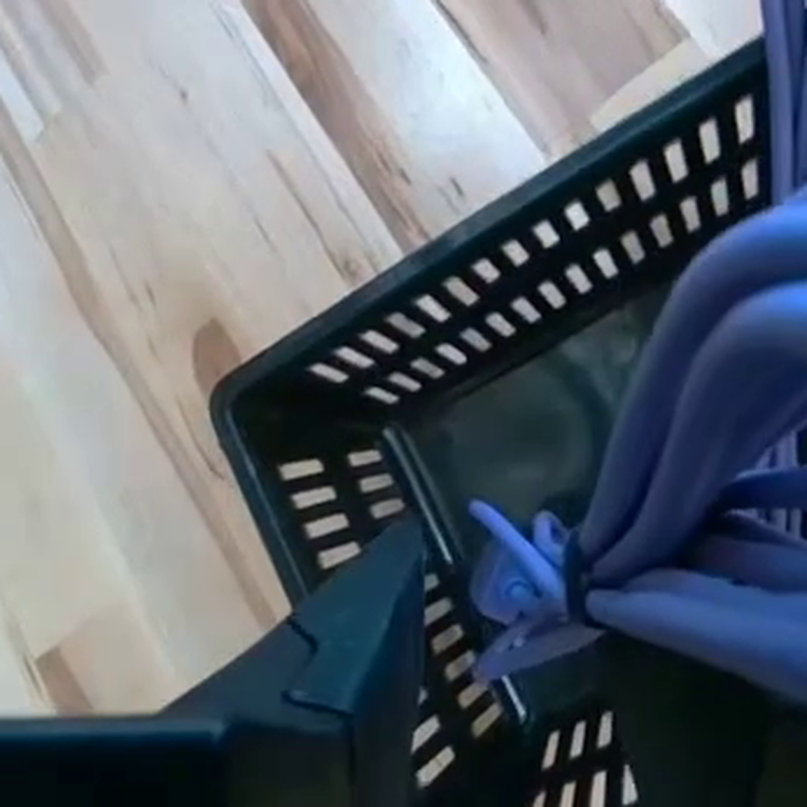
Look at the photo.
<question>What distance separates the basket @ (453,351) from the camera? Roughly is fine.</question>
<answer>0.18 m</answer>
